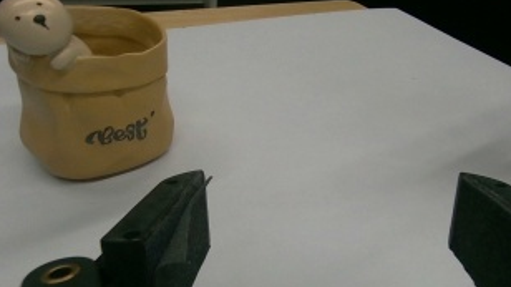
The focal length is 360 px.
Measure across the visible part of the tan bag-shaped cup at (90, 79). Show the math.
Actual size ~ 10.0 cm
Opposite edges: (84, 7), (99, 176)
Size in the image = sqrt((99 - 84)**2 + (176 - 7)**2) = 170 px
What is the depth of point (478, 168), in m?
0.307
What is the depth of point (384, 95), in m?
0.373
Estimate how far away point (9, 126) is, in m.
0.237
